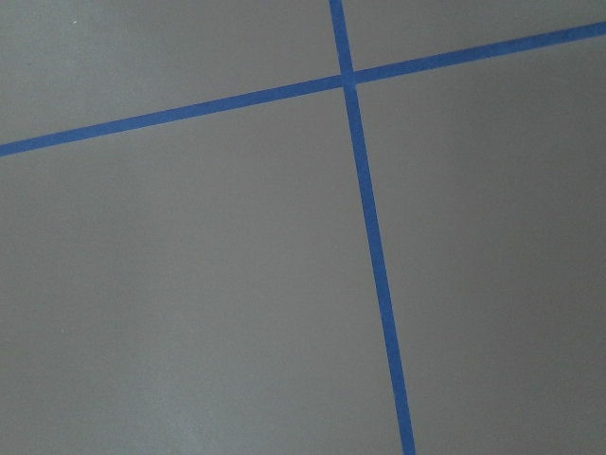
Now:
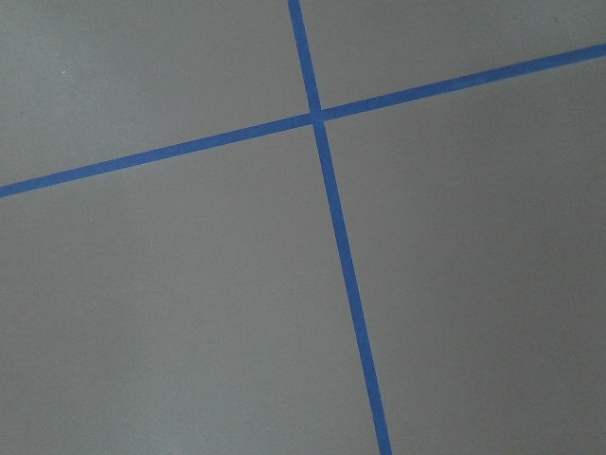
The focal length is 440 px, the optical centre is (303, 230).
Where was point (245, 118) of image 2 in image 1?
[270, 78]
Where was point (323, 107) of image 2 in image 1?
[355, 69]
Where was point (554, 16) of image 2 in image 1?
out of view
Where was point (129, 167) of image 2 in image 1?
[142, 127]
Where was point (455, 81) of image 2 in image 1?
[502, 46]
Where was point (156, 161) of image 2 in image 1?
[172, 122]
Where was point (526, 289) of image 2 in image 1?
[566, 274]
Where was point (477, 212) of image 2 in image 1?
[518, 189]
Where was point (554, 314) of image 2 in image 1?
[594, 301]
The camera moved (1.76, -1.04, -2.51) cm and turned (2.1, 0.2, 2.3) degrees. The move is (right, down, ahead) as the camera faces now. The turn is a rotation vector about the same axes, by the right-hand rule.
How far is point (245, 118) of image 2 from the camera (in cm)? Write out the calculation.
In image 1: (270, 78)
Lens distortion: small
With the camera's turn undone = (270, 78) rotated by (-2.1, -0.2, -2.3) degrees = (263, 97)
Disparity in y = 97 - 118 = -21 px
Pixels from centre = 97 - 230 = -133 px
Depth = (focal length * move down - pixels from centre * move ahead) / disparity = (440 * (-1.04) - (-133) * (-2.51)) / (-21) = (-457.6 - 333.83) / (-21) = -791.43 / (-21) = 37.7 cm
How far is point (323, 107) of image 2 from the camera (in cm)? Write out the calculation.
In image 1: (355, 69)
Lens distortion: small
With the camera's turn undone = (355, 69) rotated by (-2.1, -0.2, -2.3) degrees = (347, 85)
Disparity in x = 347 - 323 = 24 px
Pixels from centre = 347 - 303 = 44 px
Depth = (focal length * move right - pixels from centre * move ahead) / disparity = (440 * 1.76 - 44 * (-2.51)) / 24 = (774.4 - (-110.44)) / 24 = 884.84 / 24 = 36.9 cm
